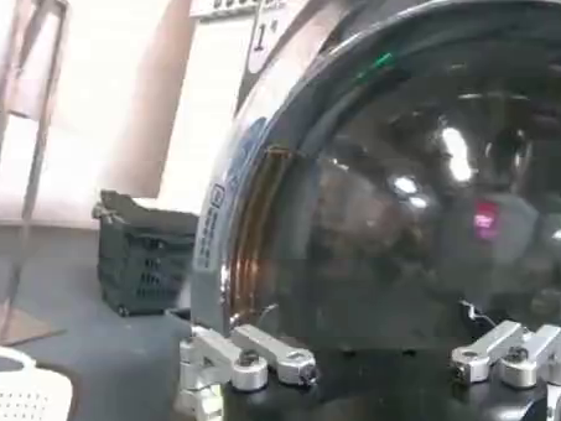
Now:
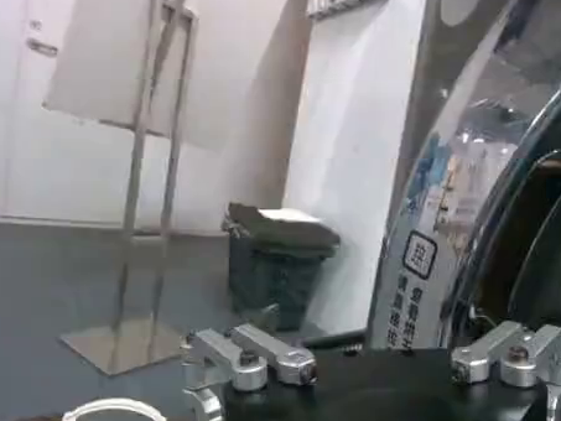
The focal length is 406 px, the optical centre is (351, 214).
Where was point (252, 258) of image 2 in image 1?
[124, 243]
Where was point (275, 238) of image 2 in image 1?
[148, 224]
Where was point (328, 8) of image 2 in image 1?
[212, 13]
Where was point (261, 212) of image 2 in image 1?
[135, 200]
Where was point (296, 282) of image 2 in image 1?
[168, 267]
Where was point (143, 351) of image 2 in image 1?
out of view
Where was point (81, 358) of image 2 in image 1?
out of view
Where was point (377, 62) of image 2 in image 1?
hidden
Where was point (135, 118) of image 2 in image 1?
out of view
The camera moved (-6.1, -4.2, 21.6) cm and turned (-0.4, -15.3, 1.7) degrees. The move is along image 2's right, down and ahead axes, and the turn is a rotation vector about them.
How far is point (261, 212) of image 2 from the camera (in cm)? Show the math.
Same point in image 1: (135, 200)
Lens distortion: small
With the camera's turn undone = (135, 200) rotated by (0.4, 15.3, -1.7) degrees = (259, 203)
Disparity in y = 203 - 212 = -9 px, too small to triangulate
Estimated depth ≈ 181.9 cm
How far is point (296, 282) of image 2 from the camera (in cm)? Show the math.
Same point in image 1: (168, 267)
Lens distortion: small
With the camera's turn undone = (168, 267) rotated by (0.4, 15.3, -1.7) degrees = (288, 264)
Disparity in y = 264 - 282 = -18 px
Pixels from centre = 264 - 214 = 50 px
Depth = (focal length × move down - pixels from centre × move ahead) / disparity = (406 × (-4.2) - 50 × 21.6) / (-18) = (-1705.2 - 1080) / (-18) = -2785.2 / (-18) = 154.7 cm
